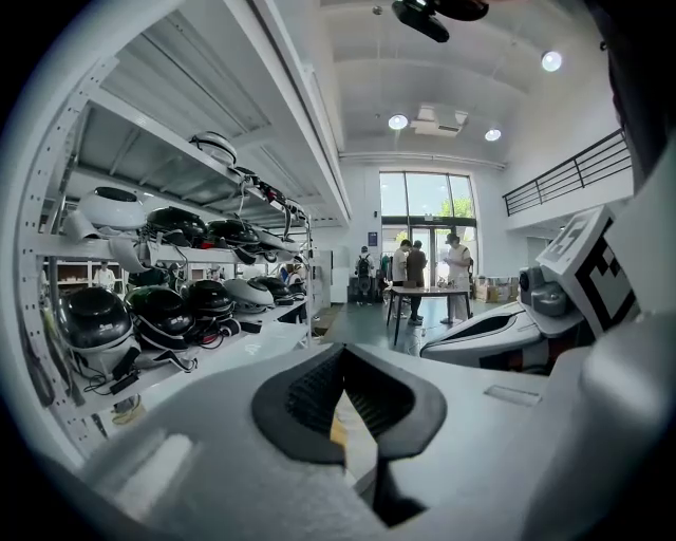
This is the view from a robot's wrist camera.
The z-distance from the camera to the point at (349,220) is 4.7 m.
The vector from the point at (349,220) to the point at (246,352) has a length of 4.3 m.
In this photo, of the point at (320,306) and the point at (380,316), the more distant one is the point at (320,306).
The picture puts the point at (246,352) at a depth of 1.2 m.
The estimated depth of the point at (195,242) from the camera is 0.5 m.
